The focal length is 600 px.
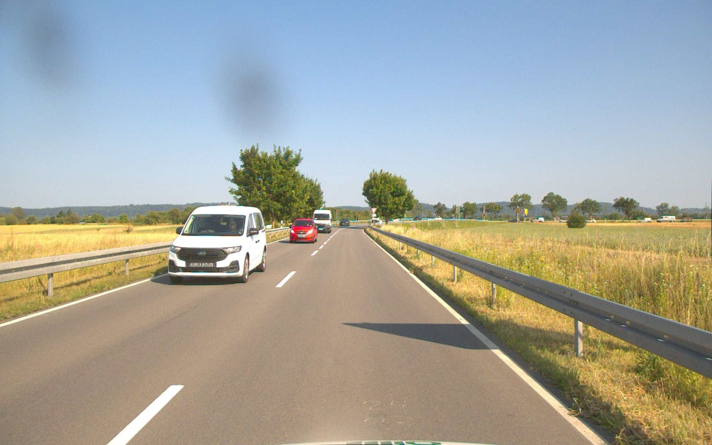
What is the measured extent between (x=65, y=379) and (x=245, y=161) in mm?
63608

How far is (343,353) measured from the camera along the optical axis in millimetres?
6955

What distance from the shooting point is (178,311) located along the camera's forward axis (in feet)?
32.3

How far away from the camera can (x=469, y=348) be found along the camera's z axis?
7.30m

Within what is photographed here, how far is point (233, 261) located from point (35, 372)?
856 cm

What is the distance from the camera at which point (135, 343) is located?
7.33m

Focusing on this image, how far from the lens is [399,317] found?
9482 mm

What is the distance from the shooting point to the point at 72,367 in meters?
6.19

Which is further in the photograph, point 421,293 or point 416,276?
point 416,276

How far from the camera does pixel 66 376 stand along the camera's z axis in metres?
5.84

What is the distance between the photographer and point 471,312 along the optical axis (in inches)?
396

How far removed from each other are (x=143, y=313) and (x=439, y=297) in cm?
556

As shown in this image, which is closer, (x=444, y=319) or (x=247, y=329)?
(x=247, y=329)

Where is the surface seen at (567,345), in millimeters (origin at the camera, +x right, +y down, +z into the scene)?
(2471, 1441, 7177)

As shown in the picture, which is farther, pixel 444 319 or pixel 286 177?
pixel 286 177

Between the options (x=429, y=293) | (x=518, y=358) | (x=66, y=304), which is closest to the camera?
(x=518, y=358)

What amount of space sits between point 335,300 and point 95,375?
5.79 m

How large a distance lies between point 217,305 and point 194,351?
12.3 feet

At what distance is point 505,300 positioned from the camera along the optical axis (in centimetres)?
1067

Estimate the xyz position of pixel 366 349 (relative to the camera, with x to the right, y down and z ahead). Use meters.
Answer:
(0.05, 1.48, 7.13)

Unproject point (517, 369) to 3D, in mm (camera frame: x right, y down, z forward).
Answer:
(1577, 1461, 6084)

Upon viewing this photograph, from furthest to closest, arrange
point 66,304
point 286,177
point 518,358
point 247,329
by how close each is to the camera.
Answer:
point 286,177, point 66,304, point 247,329, point 518,358

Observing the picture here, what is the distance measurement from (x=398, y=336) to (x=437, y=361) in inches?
59.5
